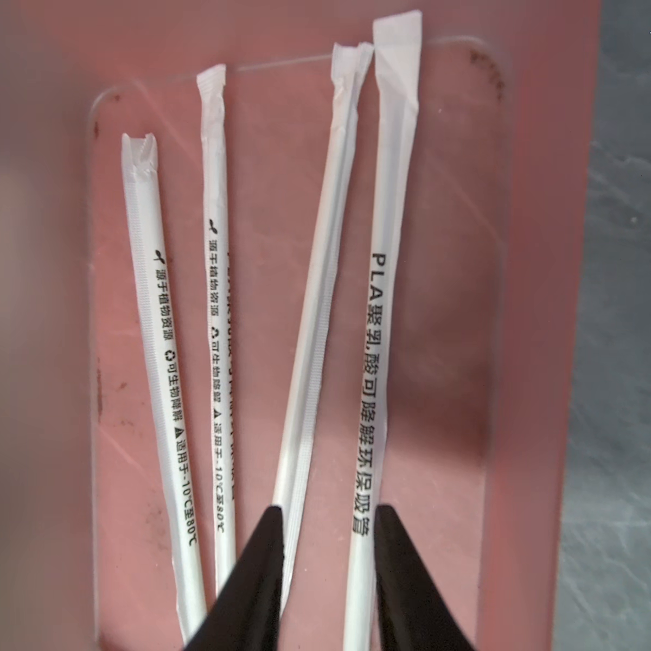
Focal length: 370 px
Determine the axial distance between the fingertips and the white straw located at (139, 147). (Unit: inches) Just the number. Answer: 3.7
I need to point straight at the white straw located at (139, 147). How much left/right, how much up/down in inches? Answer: left by 3.0, up by 3.1
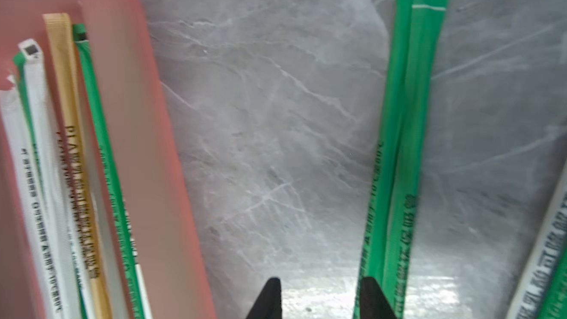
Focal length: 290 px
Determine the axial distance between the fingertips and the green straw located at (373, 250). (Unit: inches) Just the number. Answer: 1.3
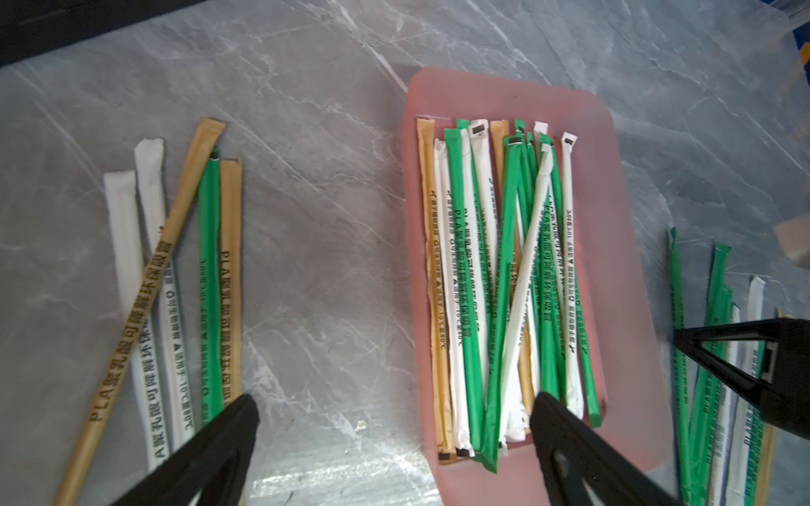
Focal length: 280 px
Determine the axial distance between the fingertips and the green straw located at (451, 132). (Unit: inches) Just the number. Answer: 7.3
